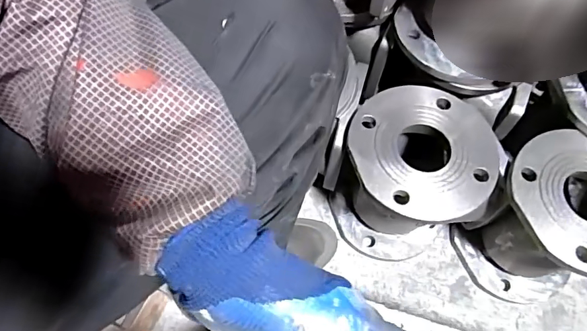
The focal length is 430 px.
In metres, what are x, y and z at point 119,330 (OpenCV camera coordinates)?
(-0.224, 0.213, 0.561)

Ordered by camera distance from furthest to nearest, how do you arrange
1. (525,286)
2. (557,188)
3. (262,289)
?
(525,286) → (557,188) → (262,289)

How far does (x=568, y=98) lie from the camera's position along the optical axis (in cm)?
54.2

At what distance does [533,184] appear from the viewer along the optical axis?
50.2 cm

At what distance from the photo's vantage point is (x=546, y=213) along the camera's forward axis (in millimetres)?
490

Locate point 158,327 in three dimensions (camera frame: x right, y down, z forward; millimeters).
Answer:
(-189, 227, 610)

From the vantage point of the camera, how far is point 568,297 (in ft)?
2.096

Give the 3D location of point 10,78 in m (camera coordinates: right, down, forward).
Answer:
(-0.147, -0.045, 0.226)

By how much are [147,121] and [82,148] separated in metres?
0.033

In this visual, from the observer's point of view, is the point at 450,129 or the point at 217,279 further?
the point at 450,129

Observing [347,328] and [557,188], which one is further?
[557,188]

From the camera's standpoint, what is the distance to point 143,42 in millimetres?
238

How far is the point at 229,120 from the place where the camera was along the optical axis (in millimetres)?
231

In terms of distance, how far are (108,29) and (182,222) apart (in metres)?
0.114

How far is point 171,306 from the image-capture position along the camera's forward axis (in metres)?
0.621

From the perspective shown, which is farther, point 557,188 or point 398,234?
point 398,234

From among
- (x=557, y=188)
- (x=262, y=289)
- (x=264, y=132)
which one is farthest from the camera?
(x=557, y=188)

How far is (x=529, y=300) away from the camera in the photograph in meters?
0.626

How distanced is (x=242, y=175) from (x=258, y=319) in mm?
71

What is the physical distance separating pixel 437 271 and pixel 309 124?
0.455 meters

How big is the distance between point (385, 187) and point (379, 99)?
4.70 inches

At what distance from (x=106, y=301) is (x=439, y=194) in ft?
1.162

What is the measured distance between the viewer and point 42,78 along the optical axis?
0.726 feet
